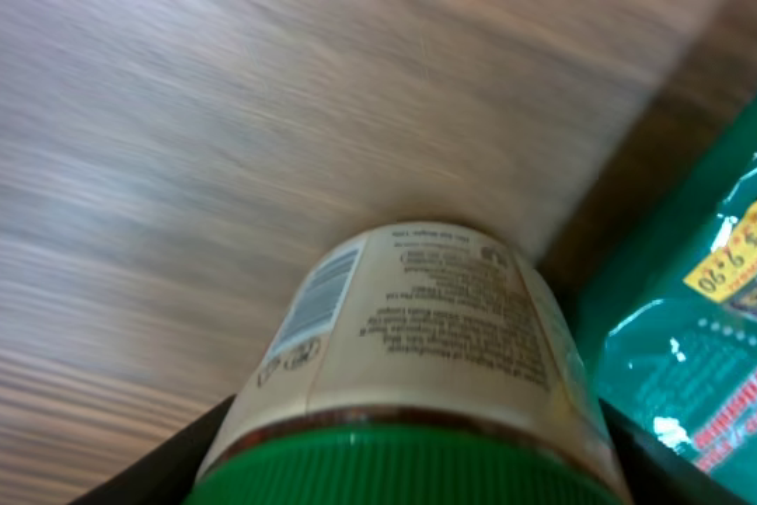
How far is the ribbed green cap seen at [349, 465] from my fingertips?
4.4 centimetres
